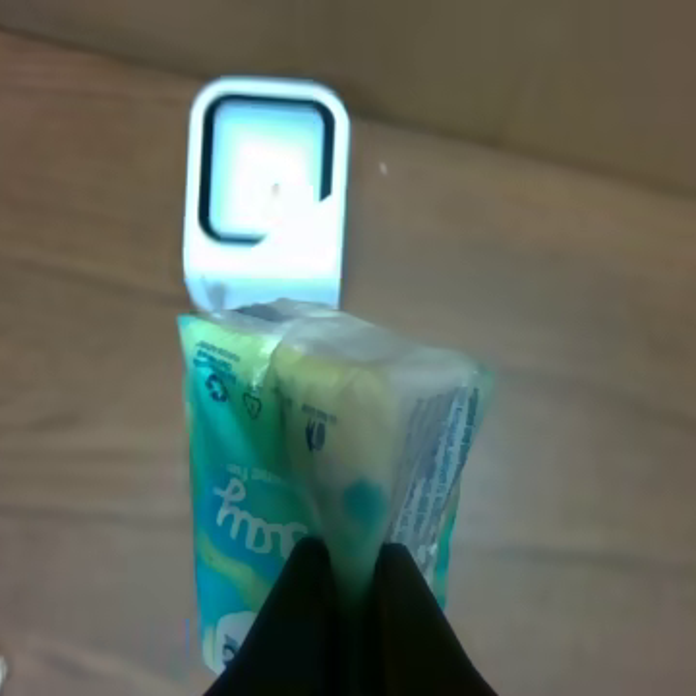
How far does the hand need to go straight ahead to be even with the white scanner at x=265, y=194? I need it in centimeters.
28.0 centimeters
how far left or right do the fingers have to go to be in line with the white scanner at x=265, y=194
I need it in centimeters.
Left: 6.0 centimeters
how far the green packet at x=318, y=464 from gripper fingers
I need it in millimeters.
20 millimeters
